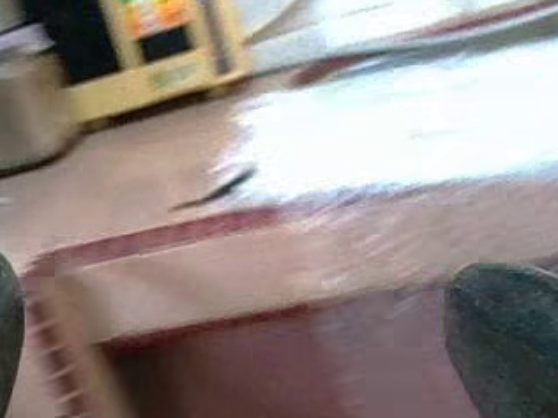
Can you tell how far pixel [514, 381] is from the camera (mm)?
87 millimetres
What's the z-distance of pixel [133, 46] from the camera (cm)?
83.0 centimetres
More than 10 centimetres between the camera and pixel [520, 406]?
no
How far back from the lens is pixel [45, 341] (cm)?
47.6 centimetres
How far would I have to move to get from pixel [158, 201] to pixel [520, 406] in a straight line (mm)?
493 millimetres
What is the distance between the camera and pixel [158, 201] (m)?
0.562 metres
